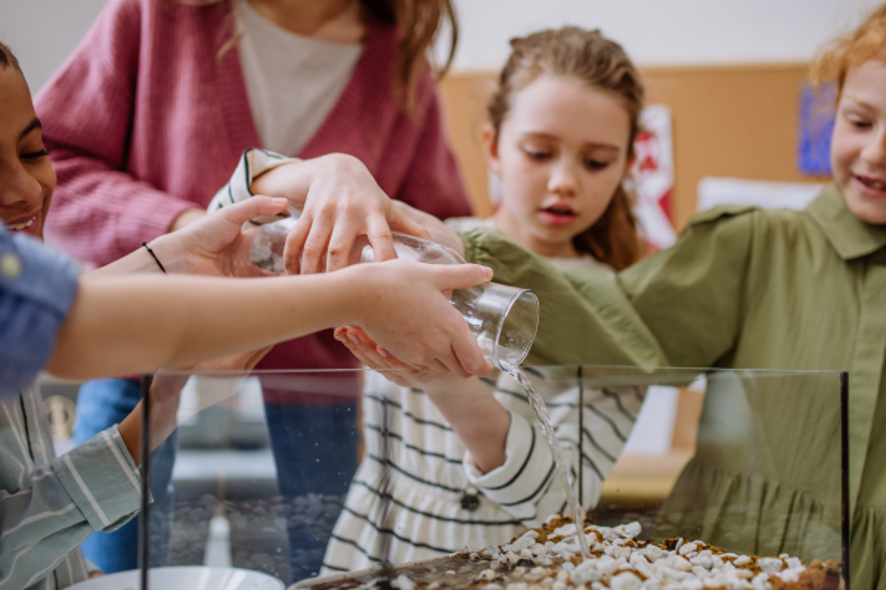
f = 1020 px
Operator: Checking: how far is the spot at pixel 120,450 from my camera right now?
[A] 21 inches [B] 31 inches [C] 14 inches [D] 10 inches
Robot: B
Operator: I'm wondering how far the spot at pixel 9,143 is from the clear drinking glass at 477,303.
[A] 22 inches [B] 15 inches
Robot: B
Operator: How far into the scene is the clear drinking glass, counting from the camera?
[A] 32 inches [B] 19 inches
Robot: A
